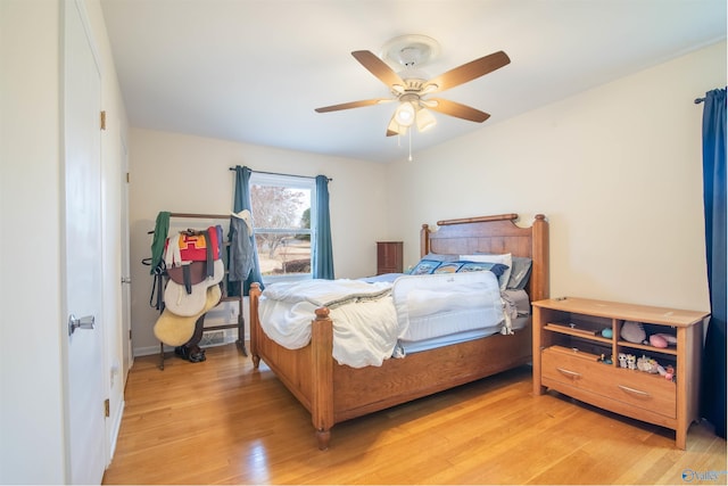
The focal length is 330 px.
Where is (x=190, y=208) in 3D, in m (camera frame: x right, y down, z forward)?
(-2.02, -0.40, 3.84)

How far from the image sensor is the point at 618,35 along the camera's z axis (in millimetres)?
2016

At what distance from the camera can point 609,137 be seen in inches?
103

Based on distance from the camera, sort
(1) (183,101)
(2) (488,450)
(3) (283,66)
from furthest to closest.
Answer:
(1) (183,101), (3) (283,66), (2) (488,450)

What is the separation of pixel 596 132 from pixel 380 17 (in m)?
2.03

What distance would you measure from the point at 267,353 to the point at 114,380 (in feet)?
3.58

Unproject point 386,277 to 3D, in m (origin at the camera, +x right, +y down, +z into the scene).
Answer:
(0.24, 0.37, 3.57)

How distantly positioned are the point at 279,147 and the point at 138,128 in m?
1.52

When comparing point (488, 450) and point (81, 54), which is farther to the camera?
point (488, 450)

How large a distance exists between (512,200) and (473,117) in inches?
49.1

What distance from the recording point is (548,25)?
1.91 metres

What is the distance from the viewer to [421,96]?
218 centimetres

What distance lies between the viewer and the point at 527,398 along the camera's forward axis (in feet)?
8.18

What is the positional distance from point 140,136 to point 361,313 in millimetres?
3284

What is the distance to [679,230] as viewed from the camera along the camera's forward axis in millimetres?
2262

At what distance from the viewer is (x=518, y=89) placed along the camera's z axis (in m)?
2.69

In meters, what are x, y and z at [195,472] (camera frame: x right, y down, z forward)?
(-0.87, 1.18, 1.70)

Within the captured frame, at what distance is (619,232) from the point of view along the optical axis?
2.56 m

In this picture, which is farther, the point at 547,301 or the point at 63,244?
the point at 547,301

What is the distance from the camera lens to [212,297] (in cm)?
341

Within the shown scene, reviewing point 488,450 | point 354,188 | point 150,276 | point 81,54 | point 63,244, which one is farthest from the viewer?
point 354,188

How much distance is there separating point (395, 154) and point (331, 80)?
2.23m

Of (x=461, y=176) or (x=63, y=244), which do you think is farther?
(x=461, y=176)
